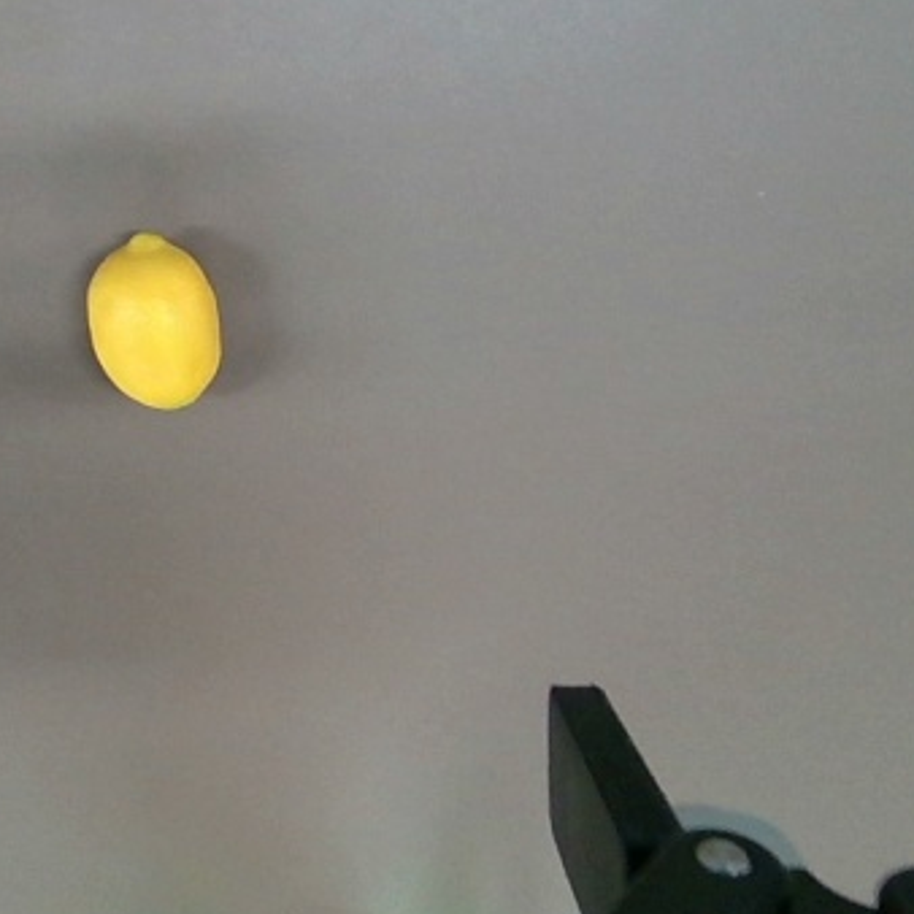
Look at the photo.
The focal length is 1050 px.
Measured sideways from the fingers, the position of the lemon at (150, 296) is 6 centimetres to the left.
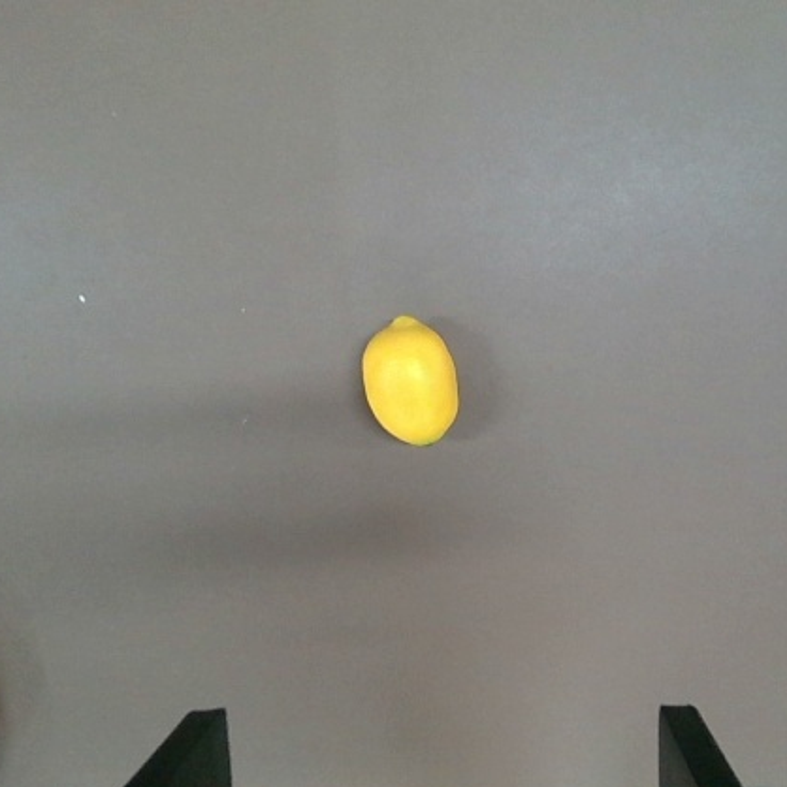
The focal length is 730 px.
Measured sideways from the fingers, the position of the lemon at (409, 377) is 4 centimetres to the left.
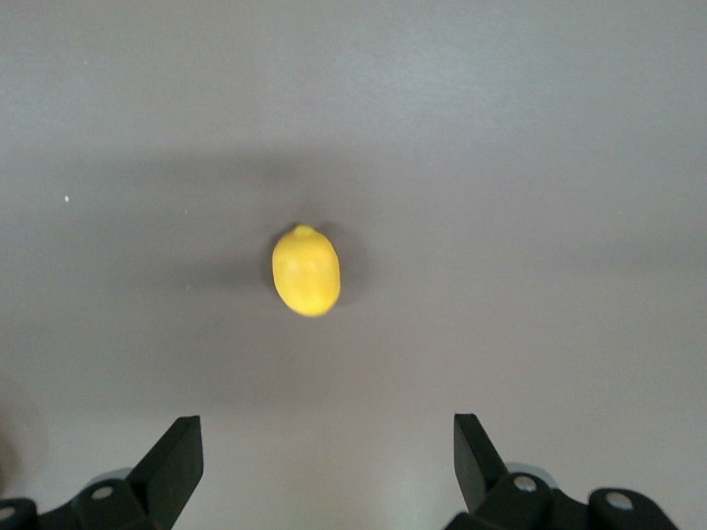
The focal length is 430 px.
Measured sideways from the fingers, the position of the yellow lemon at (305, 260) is 3 centimetres to the left.
